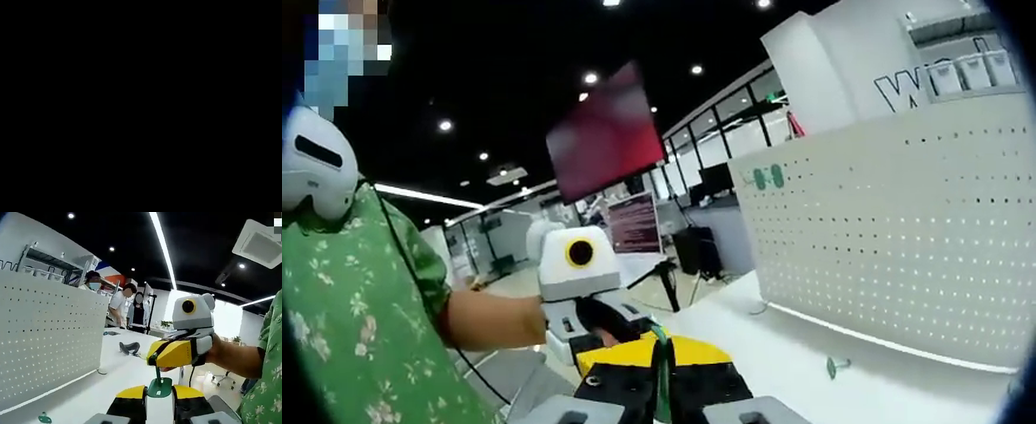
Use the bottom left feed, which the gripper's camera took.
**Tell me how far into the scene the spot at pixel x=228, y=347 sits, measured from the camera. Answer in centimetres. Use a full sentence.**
Measured from the camera, the spot at pixel x=228, y=347 is 22.7 centimetres away.

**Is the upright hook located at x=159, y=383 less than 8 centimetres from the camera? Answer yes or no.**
no

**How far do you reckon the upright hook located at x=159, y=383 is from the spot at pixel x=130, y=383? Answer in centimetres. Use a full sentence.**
Measured in 3D, the distance from the upright hook located at x=159, y=383 to the spot at pixel x=130, y=383 is 47.5 centimetres.

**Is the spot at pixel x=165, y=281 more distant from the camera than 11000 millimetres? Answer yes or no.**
no

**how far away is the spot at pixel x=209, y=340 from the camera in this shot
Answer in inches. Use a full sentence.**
The distance from the camera to the spot at pixel x=209, y=340 is 5.9 inches.

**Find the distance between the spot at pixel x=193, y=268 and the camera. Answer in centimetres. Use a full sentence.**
The camera sees the spot at pixel x=193, y=268 at a depth of 354.9 centimetres.

